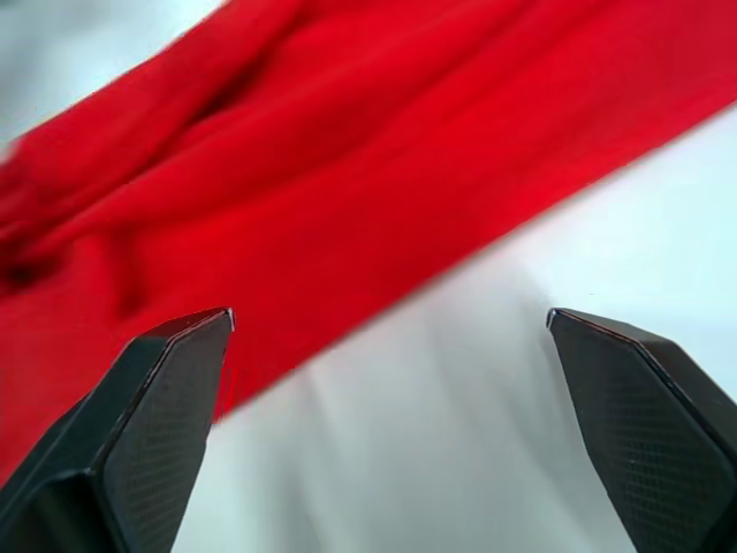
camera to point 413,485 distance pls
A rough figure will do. About 11 centimeters
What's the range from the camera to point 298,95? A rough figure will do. About 14 centimeters
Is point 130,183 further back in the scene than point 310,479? Yes
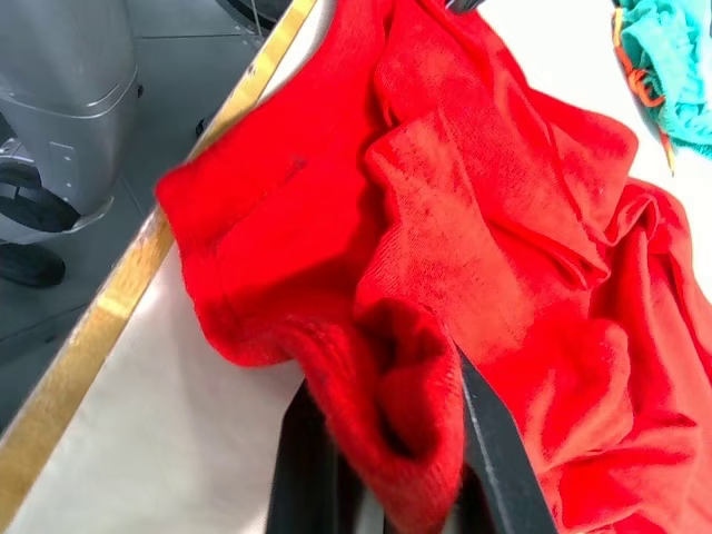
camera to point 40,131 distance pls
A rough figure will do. About 32 centimeters
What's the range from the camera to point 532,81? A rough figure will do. About 21 centimeters
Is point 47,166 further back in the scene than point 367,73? Yes
